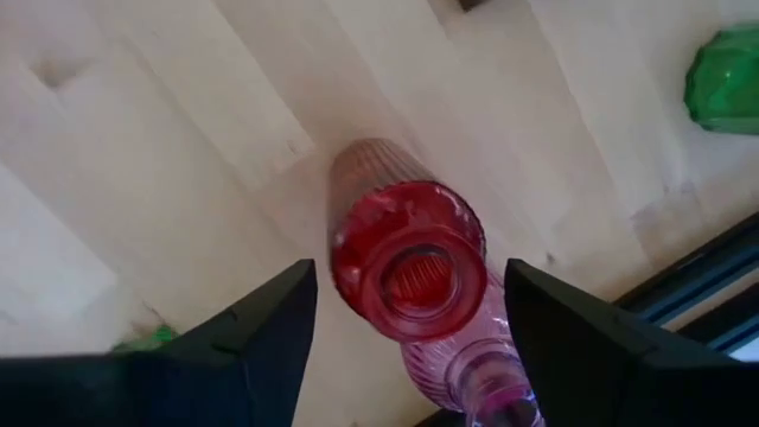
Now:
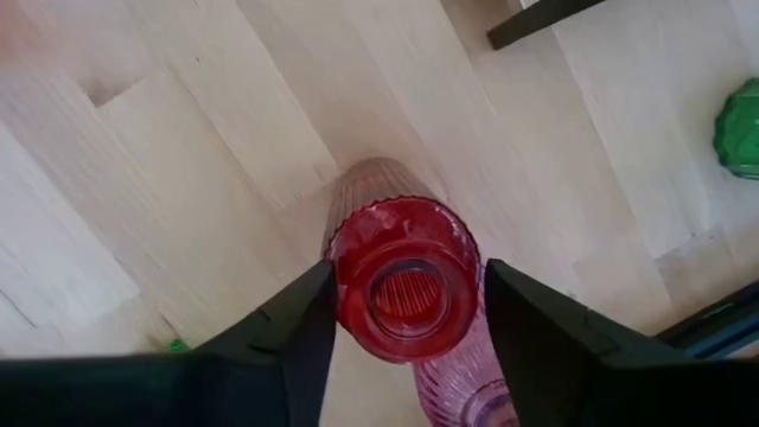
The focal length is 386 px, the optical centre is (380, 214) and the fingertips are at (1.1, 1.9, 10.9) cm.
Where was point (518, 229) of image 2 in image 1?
[496, 193]
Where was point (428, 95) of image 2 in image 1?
[400, 62]
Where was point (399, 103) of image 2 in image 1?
[370, 72]
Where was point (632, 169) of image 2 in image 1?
[606, 129]
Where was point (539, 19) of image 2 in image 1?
out of view
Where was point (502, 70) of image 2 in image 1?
[474, 32]
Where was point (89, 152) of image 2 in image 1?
[50, 139]
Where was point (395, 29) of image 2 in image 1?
out of view
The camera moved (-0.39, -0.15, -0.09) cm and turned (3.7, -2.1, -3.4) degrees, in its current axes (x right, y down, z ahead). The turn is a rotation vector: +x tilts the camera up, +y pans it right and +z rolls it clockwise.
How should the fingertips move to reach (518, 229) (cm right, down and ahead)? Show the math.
Same point in image 1: (496, 193)
Lens distortion: small
Corrected for the turn = (496, 193) rotated by (-3.7, 2.1, 3.4) degrees = (512, 225)
Disparity in x = 512 − 518 = -6 px, too small to triangulate
Depth by eye ≈ 23.7 cm
Right of the camera = (x − centre x) × depth ÷ focal length = (518 − 380) × 23.7 ÷ 386 = 8.5 cm
Down from the camera = (y − centre y) × depth ÷ focal length = (229 − 214) × 23.7 ÷ 386 = 0.9 cm
From the fingertips = (right, down, depth) − fingertips = (8.5, 0.9, 23.7) − (1.1, 1.9, 10.9) = (7.4, -1.0, 12.8) cm
Between the fingers? no
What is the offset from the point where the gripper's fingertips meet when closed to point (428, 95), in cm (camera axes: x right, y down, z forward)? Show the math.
Same point in image 1: (400, 62)
Lens distortion: small
Corrected for the turn = (400, 62) rotated by (-3.7, 2.1, 3.4) degrees = (422, 92)
Disparity in x = 422 − 428 = -6 px, too small to triangulate
Depth by eye ≈ 21.7 cm
Right of the camera = (x − centre x) × depth ÷ focal length = (428 − 380) × 21.7 ÷ 386 = 2.7 cm
Down from the camera = (y − centre y) × depth ÷ focal length = (95 − 214) × 21.7 ÷ 386 = -6.7 cm
From the fingertips = (right, down, depth) − fingertips = (2.7, -6.7, 21.7) − (1.1, 1.9, 10.9) = (1.6, -8.6, 10.8) cm
Between the fingers? no
